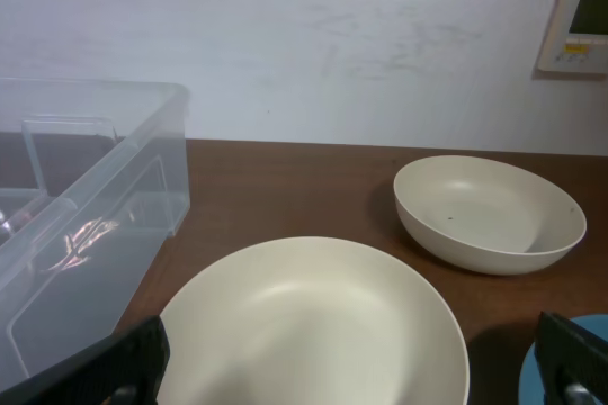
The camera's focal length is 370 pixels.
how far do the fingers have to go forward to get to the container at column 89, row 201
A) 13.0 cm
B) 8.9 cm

A

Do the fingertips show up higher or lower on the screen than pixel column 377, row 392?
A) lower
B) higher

B

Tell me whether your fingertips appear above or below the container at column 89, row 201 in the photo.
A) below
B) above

A

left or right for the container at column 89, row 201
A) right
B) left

B

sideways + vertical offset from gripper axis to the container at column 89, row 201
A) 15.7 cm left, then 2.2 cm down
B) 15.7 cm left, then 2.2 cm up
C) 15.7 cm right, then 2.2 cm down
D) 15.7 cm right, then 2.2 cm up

A

